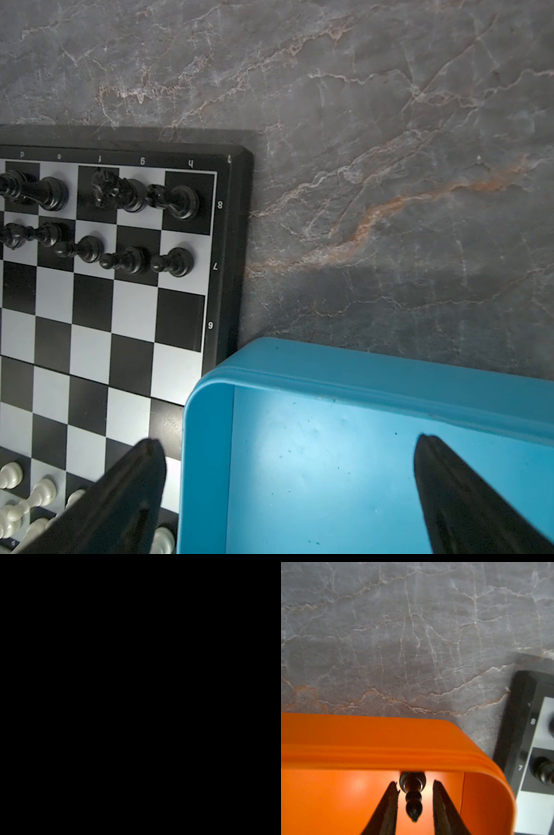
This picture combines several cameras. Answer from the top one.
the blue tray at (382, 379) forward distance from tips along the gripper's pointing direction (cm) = 3.7
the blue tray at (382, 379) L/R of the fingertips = right
